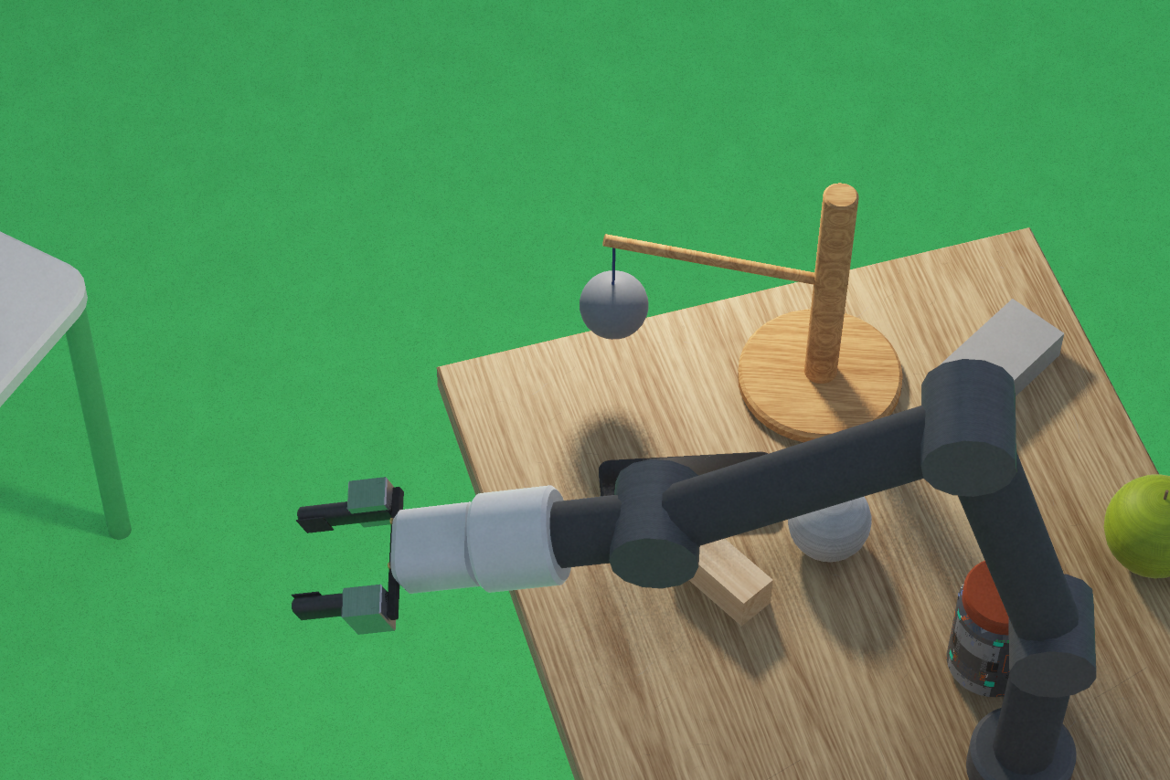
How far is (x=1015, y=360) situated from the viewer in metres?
2.44

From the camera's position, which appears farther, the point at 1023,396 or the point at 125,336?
the point at 125,336

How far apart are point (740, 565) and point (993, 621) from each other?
8.61 inches

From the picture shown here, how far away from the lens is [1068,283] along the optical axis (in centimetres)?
374.6

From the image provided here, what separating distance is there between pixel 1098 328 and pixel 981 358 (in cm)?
130.6

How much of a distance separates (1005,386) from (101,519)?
6.049 ft

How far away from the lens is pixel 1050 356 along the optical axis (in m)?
2.46

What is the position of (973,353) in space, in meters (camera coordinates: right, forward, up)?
(0.325, 2.440, 0.031)

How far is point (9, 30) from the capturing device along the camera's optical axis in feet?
13.14

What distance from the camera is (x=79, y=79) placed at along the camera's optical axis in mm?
3952

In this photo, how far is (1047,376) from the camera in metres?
2.46

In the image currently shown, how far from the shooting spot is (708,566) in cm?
230.4

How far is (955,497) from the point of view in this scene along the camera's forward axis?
238.7cm

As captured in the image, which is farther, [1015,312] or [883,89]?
[883,89]

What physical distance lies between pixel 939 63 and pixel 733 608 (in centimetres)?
182.7

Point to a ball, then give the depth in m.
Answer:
(613, 305), 2.362 m

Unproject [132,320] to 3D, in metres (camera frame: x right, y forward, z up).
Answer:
(-0.575, 3.699, 0.089)

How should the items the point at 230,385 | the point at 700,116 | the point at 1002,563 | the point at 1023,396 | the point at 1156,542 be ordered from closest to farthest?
the point at 1002,563, the point at 1156,542, the point at 1023,396, the point at 230,385, the point at 700,116
